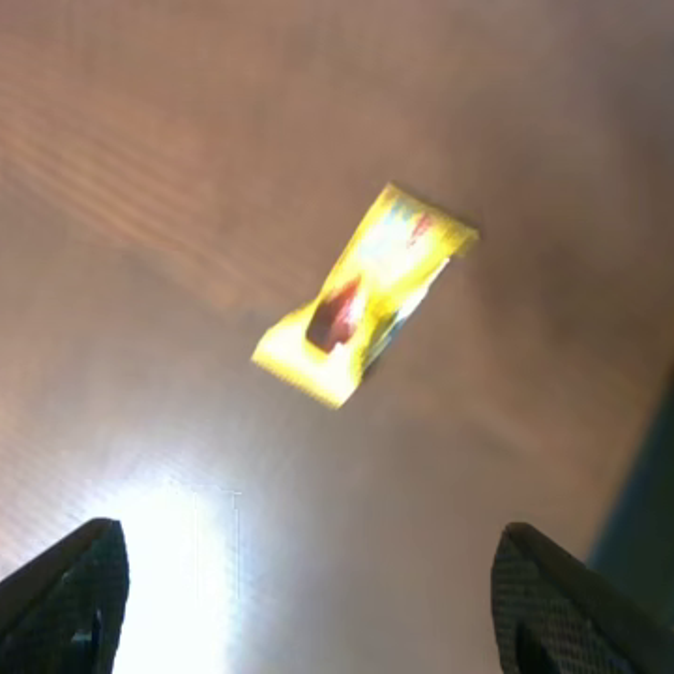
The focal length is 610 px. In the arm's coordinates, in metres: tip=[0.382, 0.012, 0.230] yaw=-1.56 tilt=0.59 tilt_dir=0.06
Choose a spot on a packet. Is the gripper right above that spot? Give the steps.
Packet: at (321, 347)
Spot straight below the gripper: (318, 460)
Error right in the picture ≈ 0.002 m
Error up in the picture ≈ 0.058 m
Picture right, in the arm's axes = (cos(yaw), sin(yaw)) = (cos(-1.56), sin(-1.56)) = (0.011, -1.000)
Picture up, in the arm's axes = (-sin(yaw), cos(yaw)) = (1.000, 0.011)
Move = error right × picture right + error up × picture up = 0.002 × (0.011, -1.000) + 0.058 × (1.000, 0.011) = (0.058, -0.001) m
New position = tip + move = (0.382, 0.012) + (0.058, -0.001) = (0.440, 0.011) m
Distance to move = √(0.058² + (-0.001)²) = 0.058 m
Lined up (within 0.02 m)? 0.058 ≥ 0.02, so no
